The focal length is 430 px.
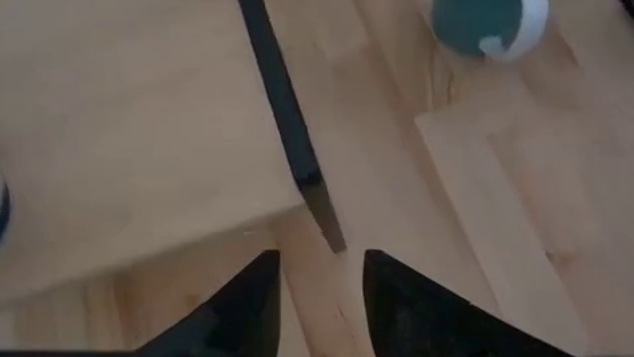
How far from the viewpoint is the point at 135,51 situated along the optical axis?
232 millimetres

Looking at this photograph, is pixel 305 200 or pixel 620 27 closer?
pixel 305 200

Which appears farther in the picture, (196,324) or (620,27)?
(620,27)

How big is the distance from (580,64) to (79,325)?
455 mm

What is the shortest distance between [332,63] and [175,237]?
245 mm

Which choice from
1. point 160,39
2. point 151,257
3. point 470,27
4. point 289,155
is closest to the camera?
point 289,155

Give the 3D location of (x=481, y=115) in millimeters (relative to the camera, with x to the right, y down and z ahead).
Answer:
(131, -50, 357)

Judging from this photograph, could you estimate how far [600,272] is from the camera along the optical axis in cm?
31.0

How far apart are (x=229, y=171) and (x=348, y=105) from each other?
0.191m

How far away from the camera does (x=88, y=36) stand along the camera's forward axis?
0.239 m

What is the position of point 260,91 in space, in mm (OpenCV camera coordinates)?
(-29, -43, 215)

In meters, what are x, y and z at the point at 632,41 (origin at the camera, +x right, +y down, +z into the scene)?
(0.252, -0.109, 0.366)

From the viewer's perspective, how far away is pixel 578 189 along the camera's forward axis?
1.084 feet

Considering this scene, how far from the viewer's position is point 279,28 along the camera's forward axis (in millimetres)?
405

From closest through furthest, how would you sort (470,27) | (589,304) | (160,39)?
(160,39)
(589,304)
(470,27)

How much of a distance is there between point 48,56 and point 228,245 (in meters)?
0.180

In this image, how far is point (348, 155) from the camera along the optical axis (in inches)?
14.04

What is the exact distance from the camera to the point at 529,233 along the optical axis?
323 mm

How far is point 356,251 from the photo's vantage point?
330mm

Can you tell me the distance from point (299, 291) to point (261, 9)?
207mm

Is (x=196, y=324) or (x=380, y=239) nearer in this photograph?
(x=196, y=324)

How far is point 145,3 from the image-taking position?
0.243 m

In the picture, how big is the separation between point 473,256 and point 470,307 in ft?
0.869
